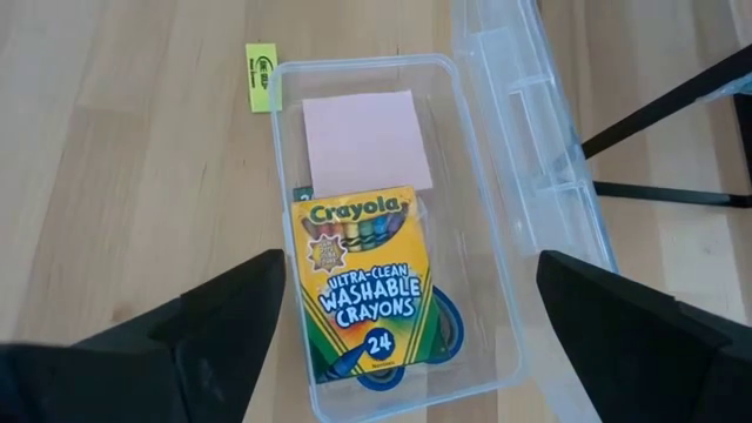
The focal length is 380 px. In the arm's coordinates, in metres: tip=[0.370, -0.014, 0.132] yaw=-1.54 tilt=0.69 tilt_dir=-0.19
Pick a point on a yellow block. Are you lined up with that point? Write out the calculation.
Yellow block: pixel (261, 60)
Where the gripper would land if it went straight down: (356, 301)
Offset right in the picture: about -0.068 m
Offset up in the picture: about 0.167 m
Picture right, in the arm's axes = (cos(yaw), sin(yaw)) = (cos(-1.54), sin(-1.54)) = (0.031, -1.000)
Picture up, in the arm's axes = (-sin(yaw), cos(yaw)) = (1.000, 0.031)
Move = offset right * picture right + offset up * picture up = -0.068 * (0.031, -1.000) + 0.167 * (1.000, 0.031) = (0.165, 0.073) m
Goal = tip + move = (0.370, -0.014) + (0.165, 0.073) = (0.535, 0.059) m
Length of the move = sqrt(0.165^2 + 0.073^2) = 0.180 m
Lined up (within 0.02 m)? 0.180 >= 0.02, so no
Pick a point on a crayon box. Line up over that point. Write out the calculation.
Crayon box: pixel (358, 283)
Where the gripper would land if it went straight down: (356, 301)
Offset right in the picture: about 0.000 m
Offset up in the picture: about 0.009 m
Picture right, in the arm's axes = (cos(yaw), sin(yaw)) = (cos(-1.54), sin(-1.54)) = (0.031, -1.000)
Picture up, in the arm's axes = (-sin(yaw), cos(yaw)) = (1.000, 0.031)
Move = offset right * picture right + offset up * picture up = 0.000 * (0.031, -1.000) + 0.009 * (1.000, 0.031) = (0.009, 0.000) m
Goal = tip + move = (0.370, -0.014) + (0.009, 0.000) = (0.379, -0.014) m
Length of the move = sqrt(0.009^2 + 0.000^2) = 0.009 m
Lined up before moving (within 0.02 m)? 0.009 < 0.02, so yes
